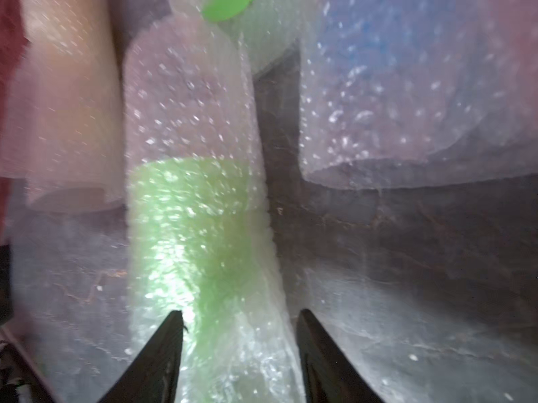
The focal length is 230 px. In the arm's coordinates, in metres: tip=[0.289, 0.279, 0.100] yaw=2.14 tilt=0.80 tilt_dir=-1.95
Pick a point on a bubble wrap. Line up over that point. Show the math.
Bubble wrap: at (192, 251)
Going straight down, the gripper lands at: (295, 289)
Gap right in the image ≈ -0.037 m
Gap up in the image ≈ 0.027 m
Image right, in the arm's axes = (cos(yaw), sin(yaw)) = (cos(2.14), sin(2.14)) = (-0.539, 0.842)
Image up, in the arm's axes = (-sin(yaw), cos(yaw)) = (-0.842, -0.539)
Move = gap right × image right + gap up × image up = -0.037 × (-0.539, 0.842) + 0.027 × (-0.842, -0.539) = (-0.003, -0.046) m
New position = tip + move = (0.289, 0.279) + (-0.003, -0.046) = (0.286, 0.233) m
Length of the move = √((-0.003)² + (-0.046)²) = 0.046 m
Lined up to begin with (within 0.02 m)? 0.046 ≥ 0.02, so no
